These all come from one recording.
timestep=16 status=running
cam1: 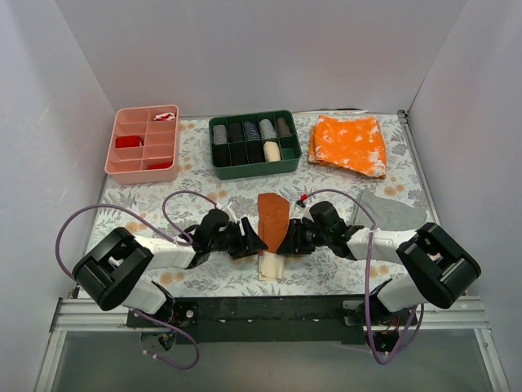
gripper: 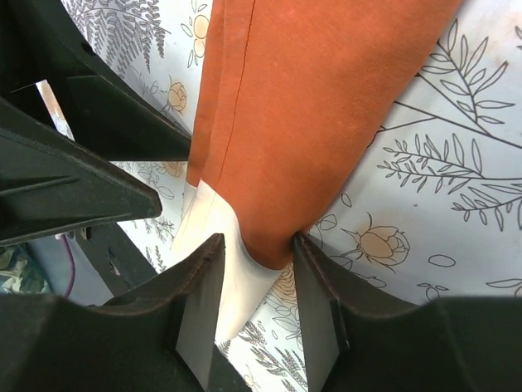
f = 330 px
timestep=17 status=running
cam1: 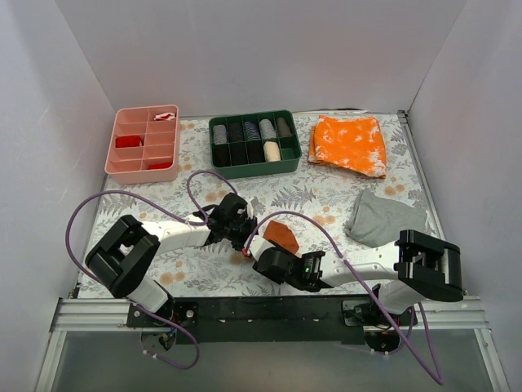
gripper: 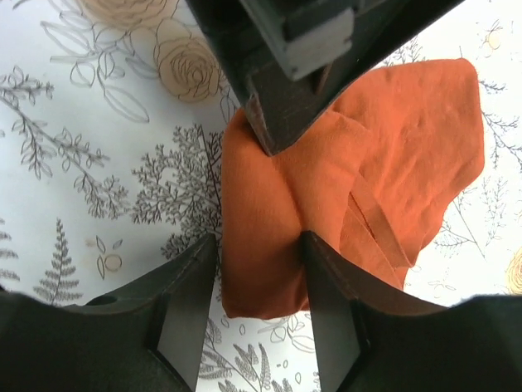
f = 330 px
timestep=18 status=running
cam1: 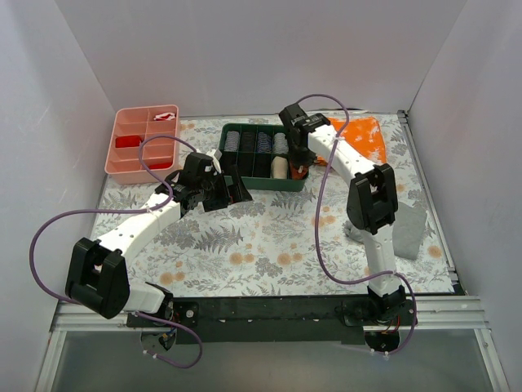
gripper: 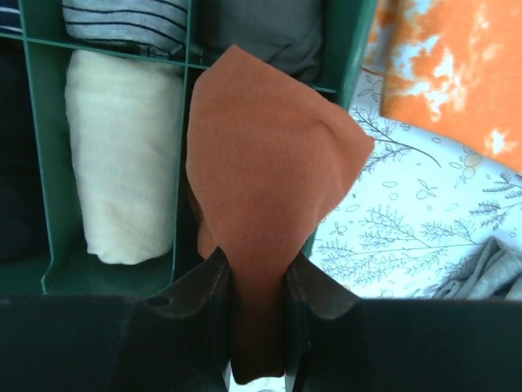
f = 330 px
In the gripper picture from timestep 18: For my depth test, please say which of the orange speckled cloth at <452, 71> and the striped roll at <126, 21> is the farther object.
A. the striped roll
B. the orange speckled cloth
B. the orange speckled cloth
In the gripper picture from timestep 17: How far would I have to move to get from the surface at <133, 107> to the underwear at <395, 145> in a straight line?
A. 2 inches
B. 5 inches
B. 5 inches
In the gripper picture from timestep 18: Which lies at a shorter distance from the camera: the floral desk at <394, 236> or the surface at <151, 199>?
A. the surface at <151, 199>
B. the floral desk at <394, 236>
A. the surface at <151, 199>
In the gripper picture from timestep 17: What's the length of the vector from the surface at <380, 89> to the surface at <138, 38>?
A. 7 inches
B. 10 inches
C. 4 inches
C. 4 inches
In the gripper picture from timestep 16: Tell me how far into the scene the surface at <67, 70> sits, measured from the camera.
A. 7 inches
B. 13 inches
A. 7 inches
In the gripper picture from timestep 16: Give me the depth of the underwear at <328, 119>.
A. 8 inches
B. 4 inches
B. 4 inches
